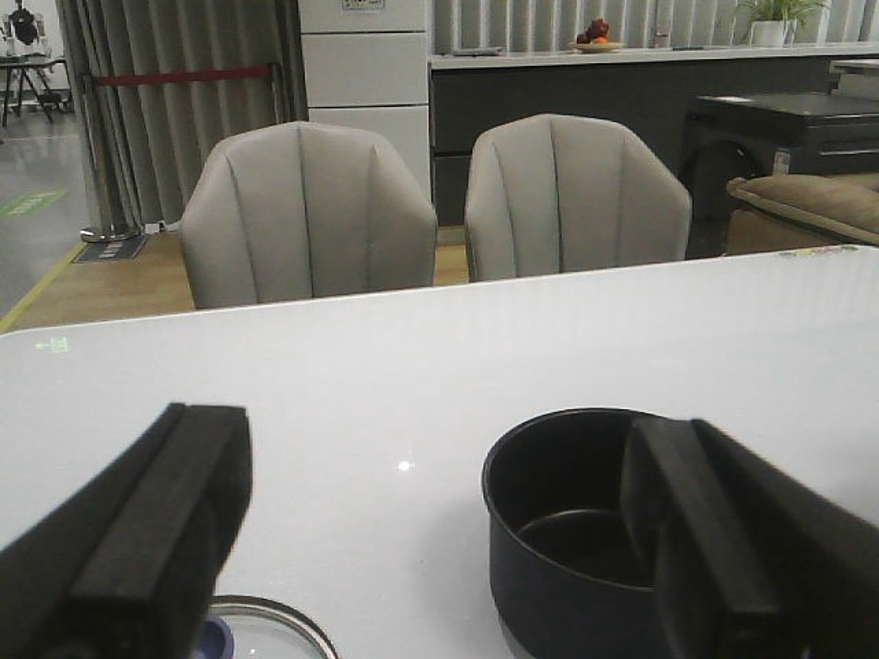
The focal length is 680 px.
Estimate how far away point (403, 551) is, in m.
0.478
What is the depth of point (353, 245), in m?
1.275
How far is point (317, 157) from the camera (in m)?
1.261
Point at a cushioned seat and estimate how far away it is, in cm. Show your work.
Pixel: (304, 209)
Endpoints: (182, 222), (424, 197)
Apparent span = √((424 − 182)² + (222 − 197)²) = 243 px
Real span ≈ 41.6 cm
Distance = focal length × real span ÷ apparent span = 680 × 41.6 ÷ 243 = 116.4 cm
